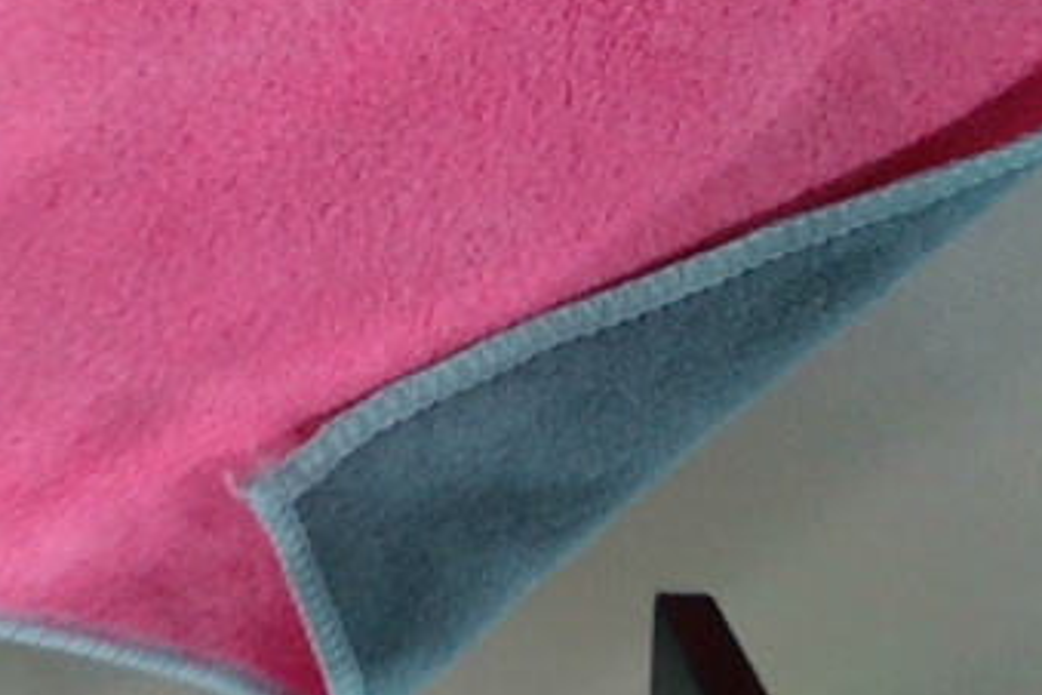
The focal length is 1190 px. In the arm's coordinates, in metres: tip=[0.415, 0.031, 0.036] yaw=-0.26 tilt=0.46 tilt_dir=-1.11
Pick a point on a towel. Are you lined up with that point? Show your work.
Towel: pixel (195, 232)
Where the gripper would land: (265, 489)
Error right in the image: about -0.005 m
Error up in the image: about 0.042 m
Image right, in the arm's axes = (cos(yaw), sin(yaw)) = (cos(-0.26), sin(-0.26)) = (0.966, -0.257)
Image up, in the arm's axes = (-sin(yaw), cos(yaw)) = (0.257, 0.966)
Move = error right * image right + error up * image up = -0.005 * (0.966, -0.257) + 0.042 * (0.257, 0.966) = (0.006, 0.042) m
Goal = tip + move = (0.415, 0.031) + (0.006, 0.042) = (0.421, 0.073) m
Distance to move = sqrt(0.006^2 + 0.042^2) = 0.042 m
Lined up (within 0.02 m)? 0.042 >= 0.02, so no
